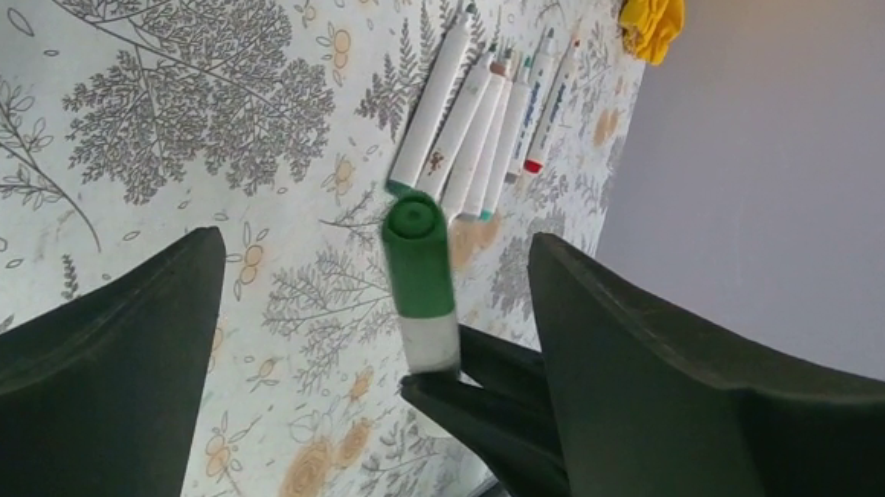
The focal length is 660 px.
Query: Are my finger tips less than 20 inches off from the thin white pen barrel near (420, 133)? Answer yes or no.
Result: yes
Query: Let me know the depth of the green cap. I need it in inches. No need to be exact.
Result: 5
